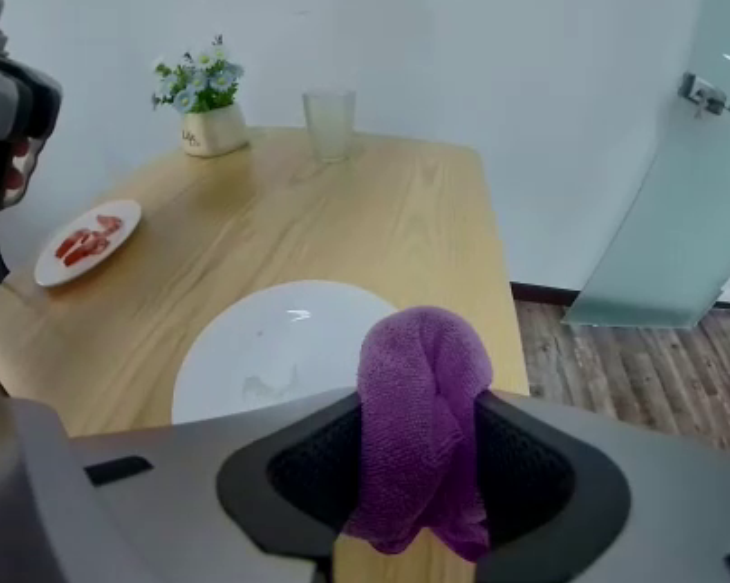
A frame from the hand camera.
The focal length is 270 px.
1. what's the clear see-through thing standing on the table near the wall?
it's an empty drinking glass.
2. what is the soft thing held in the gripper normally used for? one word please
cleaning
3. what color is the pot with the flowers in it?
the flower pot is a creamy white.
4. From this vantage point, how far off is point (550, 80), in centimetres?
Around 49 cm
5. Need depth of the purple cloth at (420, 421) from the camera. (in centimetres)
Around 9 cm
